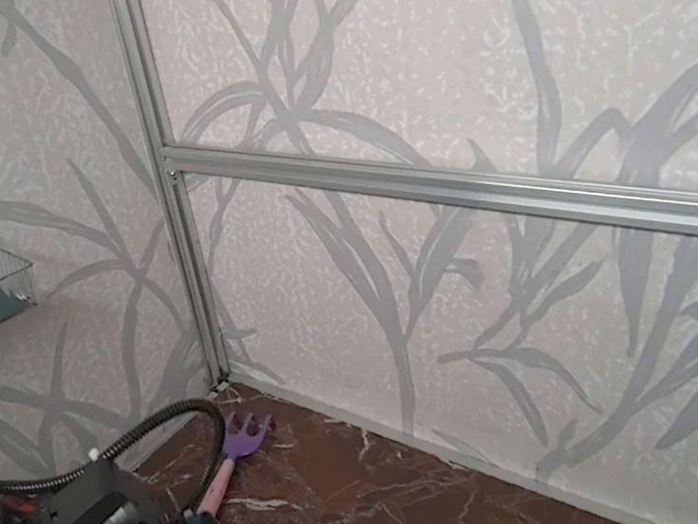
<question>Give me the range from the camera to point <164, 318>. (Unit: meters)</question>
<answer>Maybe 1.086 meters.</answer>
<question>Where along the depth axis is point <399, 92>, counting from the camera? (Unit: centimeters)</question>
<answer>76.0 centimeters from the camera.</answer>
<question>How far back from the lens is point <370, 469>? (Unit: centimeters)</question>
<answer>It's 90.9 centimeters away.</answer>
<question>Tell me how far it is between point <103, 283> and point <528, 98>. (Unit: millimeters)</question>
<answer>Best guess: 664 millimeters.</answer>
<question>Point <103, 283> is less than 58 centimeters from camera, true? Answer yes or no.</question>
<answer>no</answer>
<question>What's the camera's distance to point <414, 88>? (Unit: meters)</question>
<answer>0.747 meters from the camera.</answer>
